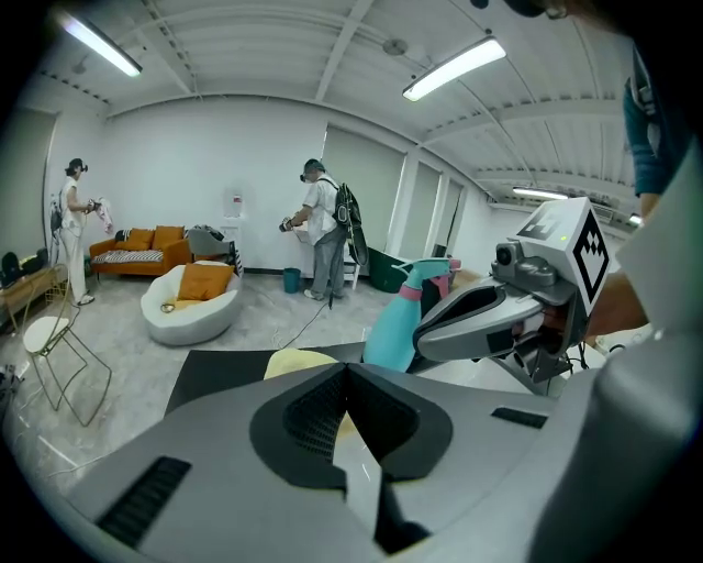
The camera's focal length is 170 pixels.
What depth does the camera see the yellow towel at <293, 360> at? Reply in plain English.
Relative to the camera, the yellow towel at <293, 360> sits at a depth of 0.19 m.
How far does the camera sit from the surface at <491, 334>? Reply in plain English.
The distance from the camera to the surface at <491, 334> is 0.10 m.
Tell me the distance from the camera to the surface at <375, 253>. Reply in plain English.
Measured from the camera, the surface at <375, 253> is 2.65 m away.
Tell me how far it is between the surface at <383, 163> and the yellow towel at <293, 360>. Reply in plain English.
Between the surface at <383, 163> and the yellow towel at <293, 360>, the distance is 3.45 m.
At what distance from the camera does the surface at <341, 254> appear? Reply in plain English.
The distance between the camera and the surface at <341, 254> comes out to 2.05 m.
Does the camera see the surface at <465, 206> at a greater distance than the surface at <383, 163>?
yes
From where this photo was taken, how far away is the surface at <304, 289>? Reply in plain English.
The depth of the surface at <304, 289> is 2.31 m.
